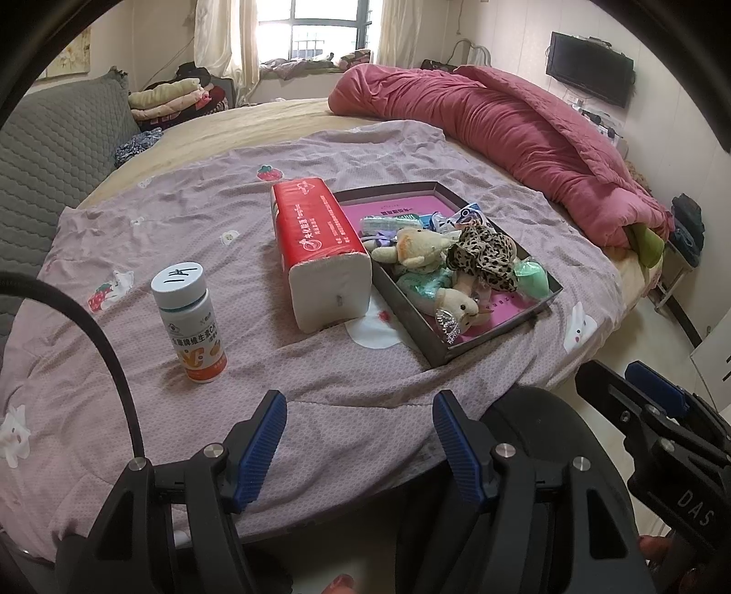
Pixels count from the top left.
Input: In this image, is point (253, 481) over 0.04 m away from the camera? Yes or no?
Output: yes
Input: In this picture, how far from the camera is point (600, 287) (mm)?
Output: That's 365 mm.
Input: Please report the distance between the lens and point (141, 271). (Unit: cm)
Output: It's 32.5 cm away.
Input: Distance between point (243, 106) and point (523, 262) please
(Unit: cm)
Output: It's about 265.5 cm.
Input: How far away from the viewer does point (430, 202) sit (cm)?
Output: I'd estimate 45.9 cm.
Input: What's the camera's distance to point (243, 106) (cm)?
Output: About 178.7 cm from the camera.
